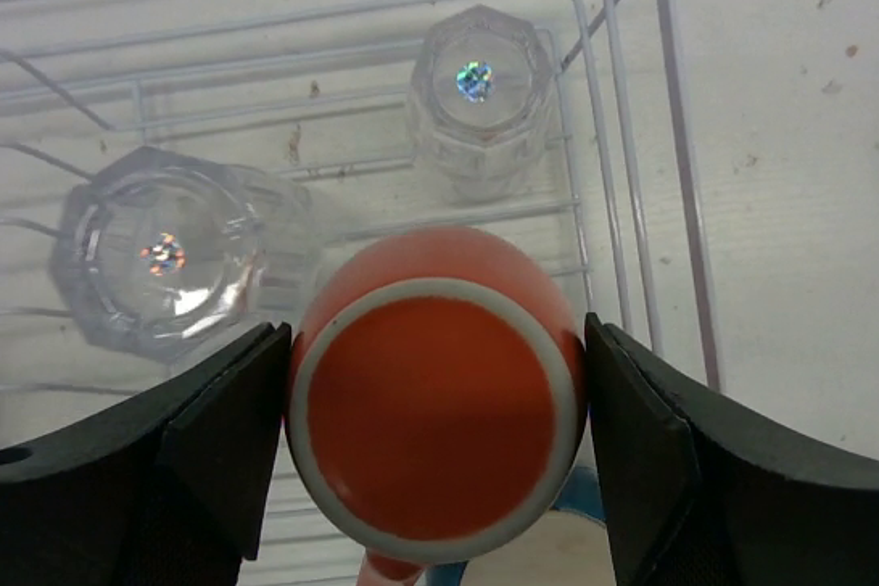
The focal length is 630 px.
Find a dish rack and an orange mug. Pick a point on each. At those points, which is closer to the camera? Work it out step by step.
Dish rack: pixel (263, 55), depth ≈ 30.3 cm
Orange mug: pixel (435, 396), depth ≈ 12.0 cm
Comparison: 12.0 < 30.3
Closer to the camera: orange mug
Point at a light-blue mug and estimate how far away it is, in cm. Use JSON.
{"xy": [578, 498], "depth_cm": 21.3}
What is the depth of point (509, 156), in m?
0.222
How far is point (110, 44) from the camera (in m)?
0.304
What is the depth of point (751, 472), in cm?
6.3
